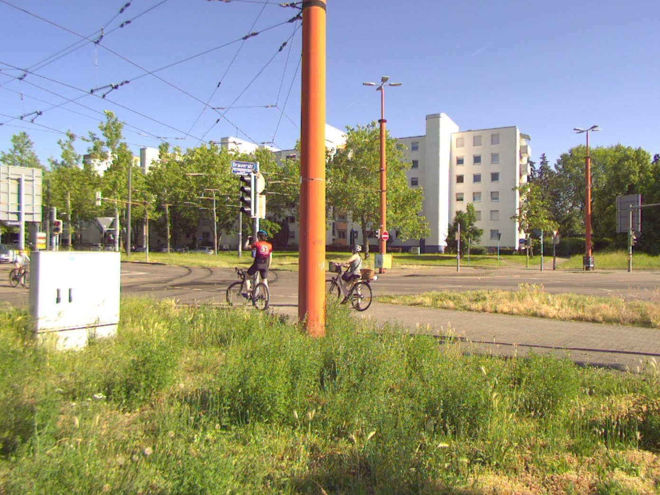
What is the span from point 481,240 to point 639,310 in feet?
207

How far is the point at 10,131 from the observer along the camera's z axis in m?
55.3

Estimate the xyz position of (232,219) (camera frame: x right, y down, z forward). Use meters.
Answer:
(-15.57, -4.24, 74.91)

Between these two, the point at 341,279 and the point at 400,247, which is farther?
the point at 400,247

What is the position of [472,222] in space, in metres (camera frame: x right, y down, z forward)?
(22.03, -3.76, 71.57)

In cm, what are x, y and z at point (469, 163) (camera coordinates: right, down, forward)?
(2154, -1247, 7189)

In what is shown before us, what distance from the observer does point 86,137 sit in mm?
44439

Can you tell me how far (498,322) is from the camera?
30.6ft

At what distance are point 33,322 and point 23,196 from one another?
93.3ft

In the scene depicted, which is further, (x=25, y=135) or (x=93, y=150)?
(x=25, y=135)

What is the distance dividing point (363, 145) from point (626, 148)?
4872 cm

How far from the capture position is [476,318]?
9.95 metres

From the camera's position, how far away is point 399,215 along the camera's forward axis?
5350 centimetres

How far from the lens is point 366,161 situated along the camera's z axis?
53590 millimetres

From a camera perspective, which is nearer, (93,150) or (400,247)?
(93,150)

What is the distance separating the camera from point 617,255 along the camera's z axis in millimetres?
52820

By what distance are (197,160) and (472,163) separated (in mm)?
41204

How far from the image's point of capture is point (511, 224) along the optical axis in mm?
68915

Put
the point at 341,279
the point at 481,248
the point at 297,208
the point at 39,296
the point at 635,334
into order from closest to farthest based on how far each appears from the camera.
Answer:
the point at 39,296 < the point at 297,208 < the point at 635,334 < the point at 341,279 < the point at 481,248

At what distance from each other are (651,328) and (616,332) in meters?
1.05

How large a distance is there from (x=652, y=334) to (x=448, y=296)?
5.71 metres

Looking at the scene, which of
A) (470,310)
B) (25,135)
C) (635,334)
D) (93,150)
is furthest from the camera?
(25,135)

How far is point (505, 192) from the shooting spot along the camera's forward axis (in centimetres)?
6930
